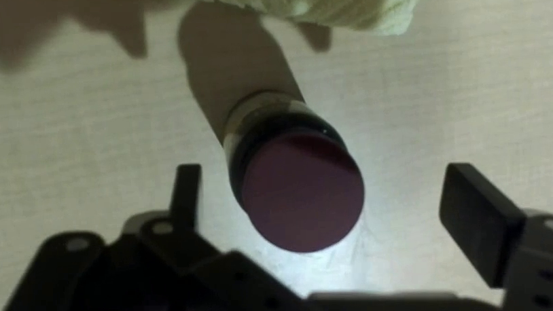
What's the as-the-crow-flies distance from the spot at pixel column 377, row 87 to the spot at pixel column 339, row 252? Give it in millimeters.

They're about 92 mm apart.

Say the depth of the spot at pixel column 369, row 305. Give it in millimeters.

Close to 97 mm.

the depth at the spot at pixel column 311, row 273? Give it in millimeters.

Depth: 279 mm.

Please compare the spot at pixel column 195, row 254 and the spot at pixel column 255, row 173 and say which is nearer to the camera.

The spot at pixel column 195, row 254, it seems.

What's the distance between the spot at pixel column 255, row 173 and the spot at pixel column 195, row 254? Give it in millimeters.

About 59 mm apart.

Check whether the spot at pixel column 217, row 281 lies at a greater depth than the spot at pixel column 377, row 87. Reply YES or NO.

NO

